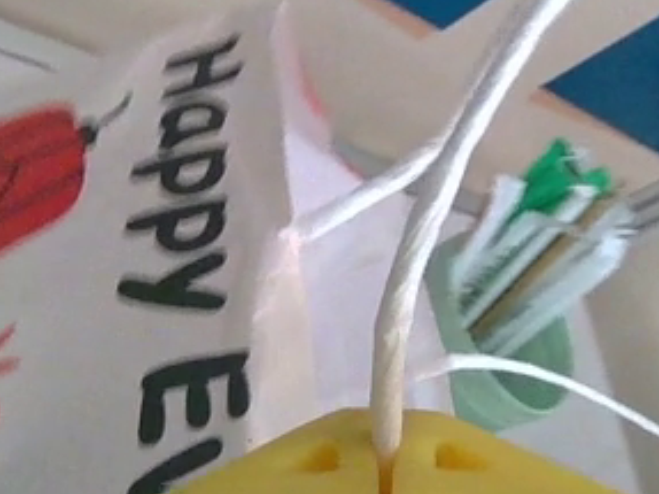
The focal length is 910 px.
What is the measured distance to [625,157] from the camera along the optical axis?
0.843 m

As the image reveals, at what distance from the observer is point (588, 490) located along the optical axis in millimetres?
76

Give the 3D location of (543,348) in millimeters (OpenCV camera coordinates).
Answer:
(122, 57, 523)

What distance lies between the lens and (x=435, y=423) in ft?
0.296

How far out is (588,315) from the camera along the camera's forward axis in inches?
37.97

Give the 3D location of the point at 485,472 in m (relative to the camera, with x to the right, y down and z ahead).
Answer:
(0.013, 0.019, 0.080)

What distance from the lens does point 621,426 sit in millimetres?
848

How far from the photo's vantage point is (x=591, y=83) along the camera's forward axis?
2.339 feet

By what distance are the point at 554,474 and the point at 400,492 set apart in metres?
0.013

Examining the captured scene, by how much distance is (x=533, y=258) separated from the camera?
19.69 inches

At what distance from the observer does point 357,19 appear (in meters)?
0.596

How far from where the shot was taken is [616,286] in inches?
37.35

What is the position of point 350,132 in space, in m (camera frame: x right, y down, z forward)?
(0.017, -0.093, 0.727)
